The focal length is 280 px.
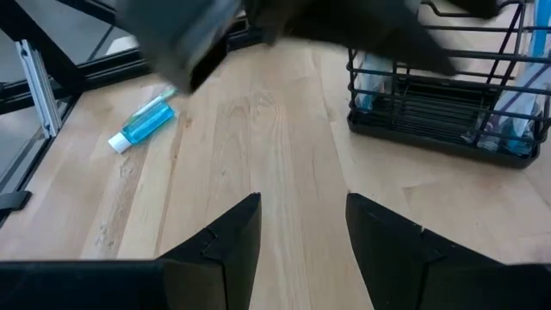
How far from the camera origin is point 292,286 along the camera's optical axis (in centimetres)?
21.7

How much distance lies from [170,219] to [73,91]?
0.38 m

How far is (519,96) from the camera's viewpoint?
196 mm

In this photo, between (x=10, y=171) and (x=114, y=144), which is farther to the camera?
(x=10, y=171)

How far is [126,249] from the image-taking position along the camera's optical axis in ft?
0.90

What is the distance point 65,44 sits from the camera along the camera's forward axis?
9.709ft

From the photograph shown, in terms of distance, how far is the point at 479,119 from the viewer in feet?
0.80

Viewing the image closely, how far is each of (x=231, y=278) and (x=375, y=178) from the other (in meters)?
0.22

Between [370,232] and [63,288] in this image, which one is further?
[370,232]

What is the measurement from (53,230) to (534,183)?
0.48 meters

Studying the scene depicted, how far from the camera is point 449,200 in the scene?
0.742 feet

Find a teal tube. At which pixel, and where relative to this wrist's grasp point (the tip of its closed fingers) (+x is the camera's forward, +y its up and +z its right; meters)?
(141,127), offset (0.258, 0.057, -0.190)

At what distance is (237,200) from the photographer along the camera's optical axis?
0.916 ft

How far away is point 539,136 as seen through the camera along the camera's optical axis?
0.21 metres

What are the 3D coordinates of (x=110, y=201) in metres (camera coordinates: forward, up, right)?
(0.322, -0.054, -0.194)

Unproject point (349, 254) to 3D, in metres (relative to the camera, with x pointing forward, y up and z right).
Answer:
(0.221, -0.079, 0.058)

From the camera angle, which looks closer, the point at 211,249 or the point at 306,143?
the point at 211,249

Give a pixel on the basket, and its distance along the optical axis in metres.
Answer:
[448, 95], 0.278 metres

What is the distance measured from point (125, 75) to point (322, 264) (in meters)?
0.46
